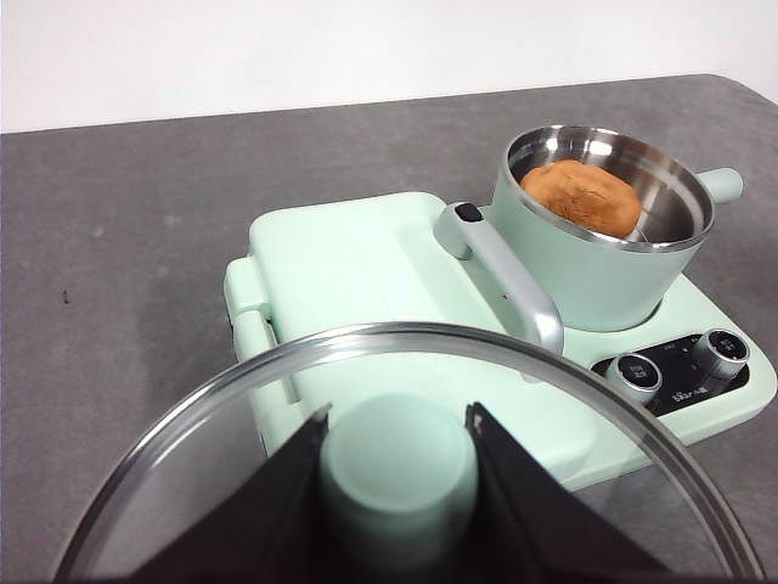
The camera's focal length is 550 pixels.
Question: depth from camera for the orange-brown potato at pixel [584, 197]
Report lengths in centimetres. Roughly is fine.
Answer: 41 cm

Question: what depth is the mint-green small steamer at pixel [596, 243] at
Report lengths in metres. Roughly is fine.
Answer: 0.36 m

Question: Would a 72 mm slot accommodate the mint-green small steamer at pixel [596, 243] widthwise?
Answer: no

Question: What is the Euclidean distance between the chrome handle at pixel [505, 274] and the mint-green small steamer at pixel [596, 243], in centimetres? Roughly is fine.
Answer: 7 cm

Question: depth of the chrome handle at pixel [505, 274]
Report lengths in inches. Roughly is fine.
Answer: 14 in

